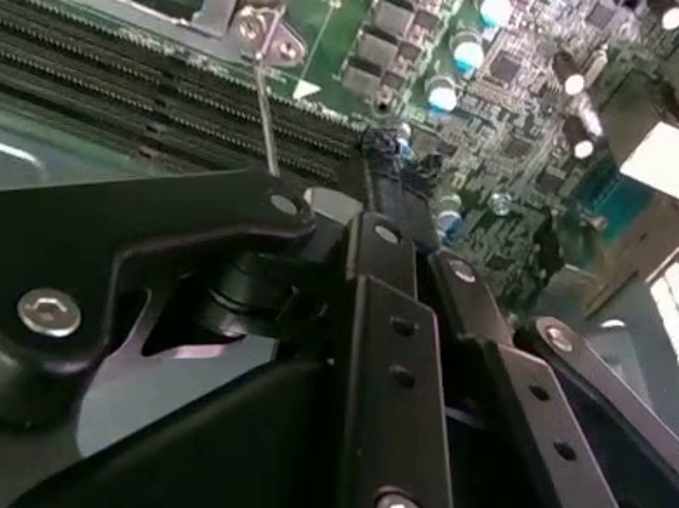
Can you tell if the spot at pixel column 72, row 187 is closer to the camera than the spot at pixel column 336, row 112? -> Yes.
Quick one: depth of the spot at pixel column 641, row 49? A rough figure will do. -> That's 19 cm.
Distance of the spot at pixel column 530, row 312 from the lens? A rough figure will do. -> 25 cm or so.
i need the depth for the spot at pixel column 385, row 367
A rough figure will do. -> 8 cm from the camera.
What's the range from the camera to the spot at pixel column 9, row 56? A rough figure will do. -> That's 20 cm.
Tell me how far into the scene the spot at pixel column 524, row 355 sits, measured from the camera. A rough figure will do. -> It's about 10 cm away.
